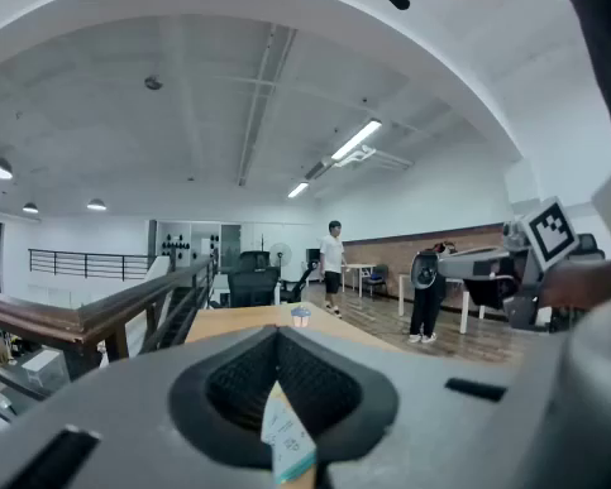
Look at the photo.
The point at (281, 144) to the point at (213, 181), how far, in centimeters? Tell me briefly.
The distance of the point at (281, 144) from the point at (213, 181) is about 258.3 centimeters.
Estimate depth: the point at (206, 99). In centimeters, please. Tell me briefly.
From where the picture was taken, the point at (206, 99) is about 219.8 centimeters away.
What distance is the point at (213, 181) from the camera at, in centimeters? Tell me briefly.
The point at (213, 181) has a depth from the camera of 498.5 centimeters.
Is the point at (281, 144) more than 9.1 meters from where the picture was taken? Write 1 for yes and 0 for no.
0
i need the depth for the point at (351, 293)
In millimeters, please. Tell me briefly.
The camera is separated from the point at (351, 293) by 4887 millimeters.
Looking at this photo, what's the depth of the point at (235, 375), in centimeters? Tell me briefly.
The point at (235, 375) has a depth from the camera of 6.7 centimeters.
